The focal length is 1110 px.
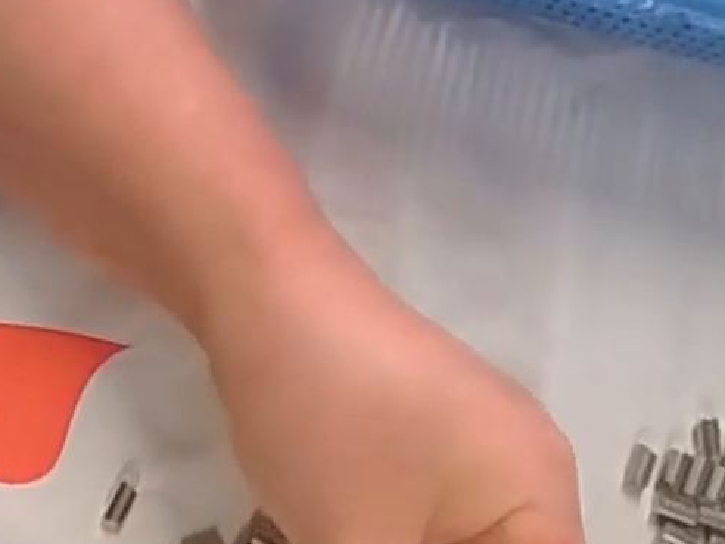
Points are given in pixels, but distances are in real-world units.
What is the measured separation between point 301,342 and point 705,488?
13.4 centimetres

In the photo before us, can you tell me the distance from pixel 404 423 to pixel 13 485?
0.115 metres

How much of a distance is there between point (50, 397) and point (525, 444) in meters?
0.129

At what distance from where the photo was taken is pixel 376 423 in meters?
0.235

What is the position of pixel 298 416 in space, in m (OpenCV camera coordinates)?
(-0.014, 0.031, 0.237)

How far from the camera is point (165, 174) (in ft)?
0.805

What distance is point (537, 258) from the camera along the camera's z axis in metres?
0.312

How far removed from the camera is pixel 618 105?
32.4cm

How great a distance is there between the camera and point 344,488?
0.236 meters

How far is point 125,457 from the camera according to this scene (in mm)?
290

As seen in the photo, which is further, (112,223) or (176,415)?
(176,415)

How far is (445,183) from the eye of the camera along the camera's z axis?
313 millimetres

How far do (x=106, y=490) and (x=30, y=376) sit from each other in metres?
0.037

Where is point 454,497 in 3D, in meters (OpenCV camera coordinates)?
(0.019, 0.047, 0.236)

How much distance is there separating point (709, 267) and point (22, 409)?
0.194m

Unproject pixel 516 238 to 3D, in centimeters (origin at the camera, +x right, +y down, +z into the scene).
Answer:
(4.2, -0.9, 31.2)

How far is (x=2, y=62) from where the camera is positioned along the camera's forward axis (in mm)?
249

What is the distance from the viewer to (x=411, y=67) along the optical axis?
319mm

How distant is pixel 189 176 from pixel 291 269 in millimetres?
31

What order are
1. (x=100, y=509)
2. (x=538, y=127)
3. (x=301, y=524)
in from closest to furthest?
(x=301, y=524) → (x=100, y=509) → (x=538, y=127)

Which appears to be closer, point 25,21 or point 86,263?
point 25,21

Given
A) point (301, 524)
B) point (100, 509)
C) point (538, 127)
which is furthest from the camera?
point (538, 127)

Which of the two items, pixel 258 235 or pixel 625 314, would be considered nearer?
pixel 258 235
